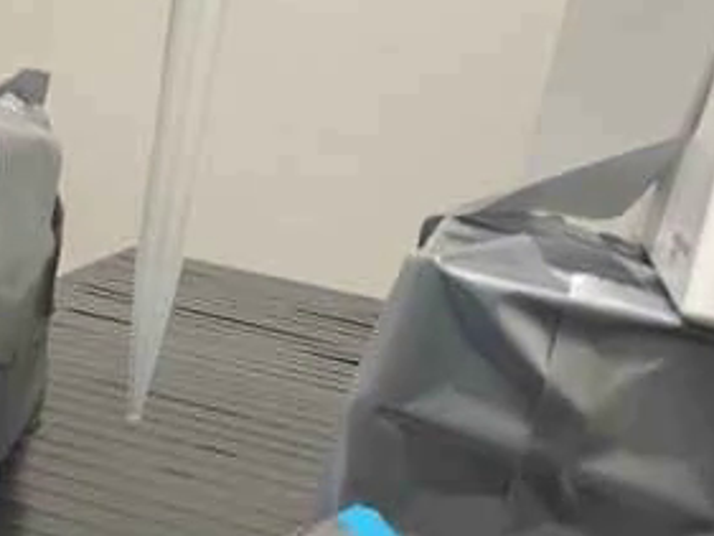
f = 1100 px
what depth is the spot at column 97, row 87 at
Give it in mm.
843
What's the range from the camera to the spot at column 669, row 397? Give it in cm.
23.4
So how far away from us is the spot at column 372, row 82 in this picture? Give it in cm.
81.2
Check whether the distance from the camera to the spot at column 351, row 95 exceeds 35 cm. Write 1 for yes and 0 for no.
1
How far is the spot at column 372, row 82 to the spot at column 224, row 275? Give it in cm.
17.0
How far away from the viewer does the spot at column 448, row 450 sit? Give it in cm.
24.4
